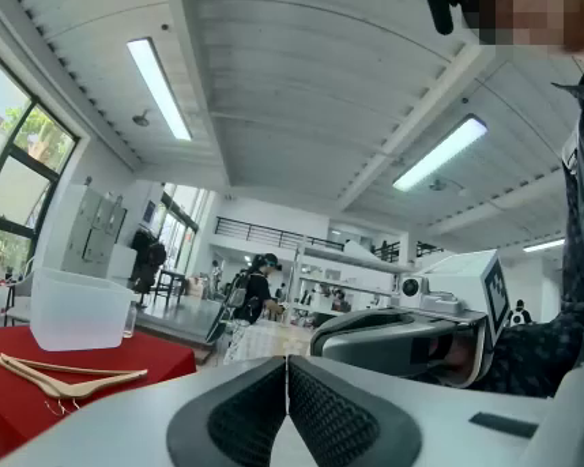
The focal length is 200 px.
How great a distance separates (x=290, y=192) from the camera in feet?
11.84

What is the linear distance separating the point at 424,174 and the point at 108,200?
404.1cm

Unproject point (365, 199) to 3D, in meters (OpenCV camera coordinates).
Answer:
(1.261, -0.597, 3.438)

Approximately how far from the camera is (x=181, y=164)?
338.8cm

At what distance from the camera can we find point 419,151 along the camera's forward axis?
2126mm

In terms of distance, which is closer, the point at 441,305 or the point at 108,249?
the point at 441,305

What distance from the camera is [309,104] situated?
1.92 metres

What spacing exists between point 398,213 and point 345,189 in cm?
117.0

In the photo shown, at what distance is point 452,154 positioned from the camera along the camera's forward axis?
5.024 feet

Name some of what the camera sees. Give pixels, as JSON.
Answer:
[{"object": "hangers", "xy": [64, 375]}]

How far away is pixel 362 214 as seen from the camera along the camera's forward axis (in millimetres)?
3687

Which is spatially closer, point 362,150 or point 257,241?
point 362,150

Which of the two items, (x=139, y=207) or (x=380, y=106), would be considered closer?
(x=380, y=106)

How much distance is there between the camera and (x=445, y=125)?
5.521 feet

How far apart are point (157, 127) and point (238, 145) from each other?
1.21 meters

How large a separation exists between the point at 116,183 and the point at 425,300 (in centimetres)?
431.0

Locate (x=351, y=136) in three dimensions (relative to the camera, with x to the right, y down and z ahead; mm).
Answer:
(688, -1123, 2243)

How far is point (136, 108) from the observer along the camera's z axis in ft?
6.78
